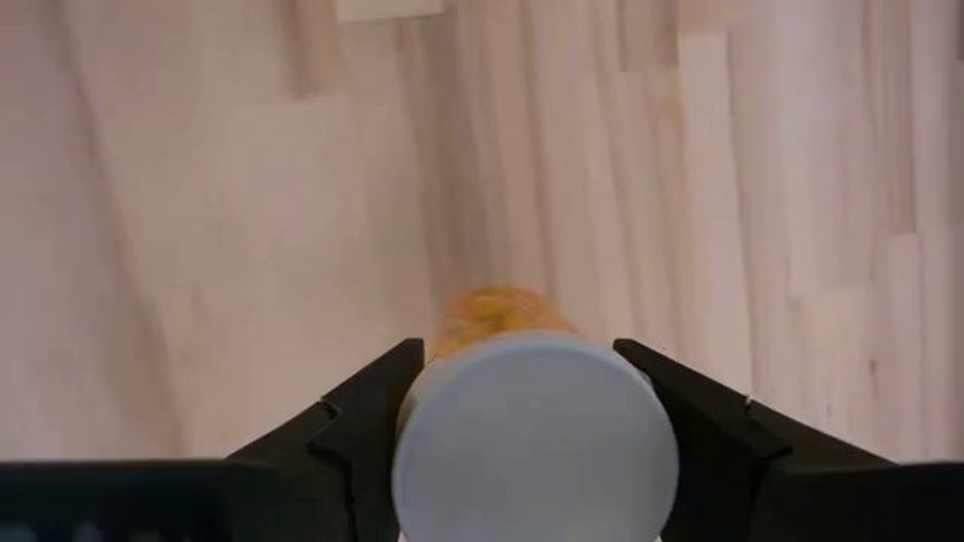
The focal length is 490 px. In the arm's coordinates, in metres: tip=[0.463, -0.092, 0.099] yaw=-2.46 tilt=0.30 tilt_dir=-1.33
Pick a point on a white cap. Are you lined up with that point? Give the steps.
White cap: pixel (530, 441)
Going straight down, the gripper lands at: (526, 357)
Error right in the image ≈ -0.008 m
Error up in the image ≈ -0.004 m
Image right, in the arm's axes = (cos(yaw), sin(yaw)) = (cos(-2.46), sin(-2.46)) = (-0.777, -0.630)
Image up, in the arm's axes = (-sin(yaw), cos(yaw)) = (0.630, -0.777)
Move = error right × image right + error up × image up = -0.008 × (-0.777, -0.630) + (-0.004) × (0.630, -0.777) = (0.004, 0.008) m
New position = tip + move = (0.463, -0.092) + (0.004, 0.008) = (0.467, -0.084) m
Length of the move = √(0.004² + 0.008²) = 0.009 m
Lined up (within 0.02 m)? 0.009 < 0.02, so yes
